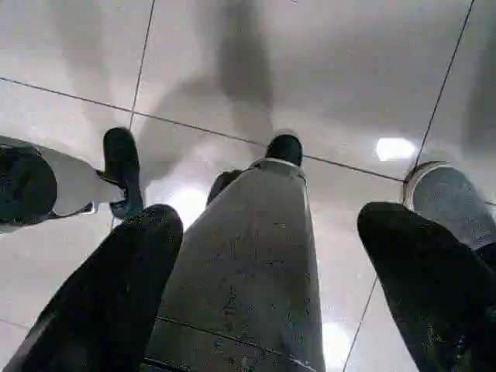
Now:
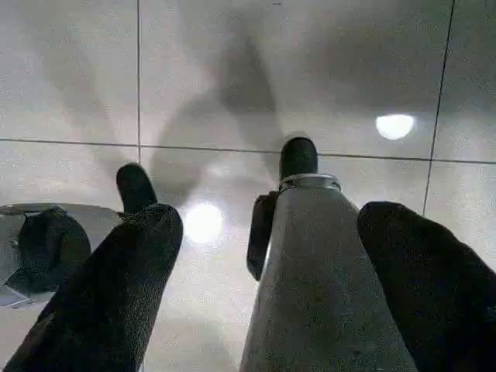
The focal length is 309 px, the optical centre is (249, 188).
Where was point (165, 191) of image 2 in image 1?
[149, 160]
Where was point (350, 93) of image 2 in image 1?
[346, 101]
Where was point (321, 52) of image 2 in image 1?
[325, 55]
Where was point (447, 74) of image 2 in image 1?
[442, 100]
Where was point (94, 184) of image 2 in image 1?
[81, 141]
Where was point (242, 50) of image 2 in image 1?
[249, 38]
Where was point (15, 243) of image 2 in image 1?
out of view
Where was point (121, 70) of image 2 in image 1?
[128, 33]
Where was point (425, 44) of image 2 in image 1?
[426, 67]
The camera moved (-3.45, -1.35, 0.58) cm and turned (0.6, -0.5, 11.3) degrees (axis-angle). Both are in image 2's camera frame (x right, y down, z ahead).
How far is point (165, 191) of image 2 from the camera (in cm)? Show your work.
In image 1: (149, 160)
Lens distortion: small
With the camera's turn undone = (149, 160) rotated by (-0.6, 0.5, -11.3) degrees = (149, 183)
Disparity in x = 149 - 165 = -16 px
Pixels from centre = 149 - 249 = -100 px
Depth = (focal length * move right - pixels from centre * move ahead) / disparity = (309 * (-3.45) - (-100) * 0.58) / (-16) = (-1066.05 - (-58)) / (-16) = -1008.05 / (-16) = 63.0 cm
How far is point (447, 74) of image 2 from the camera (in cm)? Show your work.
In image 1: (442, 100)
Lens distortion: small
With the camera's turn undone = (442, 100) rotated by (-0.6, 0.5, -11.3) degrees = (424, 67)
Disparity in x = 424 - 447 = -23 px
Pixels from centre = 424 - 249 = 175 px
Depth = (focal length * move right - pixels from centre * move ahead) / disparity = (309 * (-3.45) - 175 * 0.58) / (-23) = (-1066.05 - 101.5) / (-23) = -1167.55 / (-23) = 50.8 cm
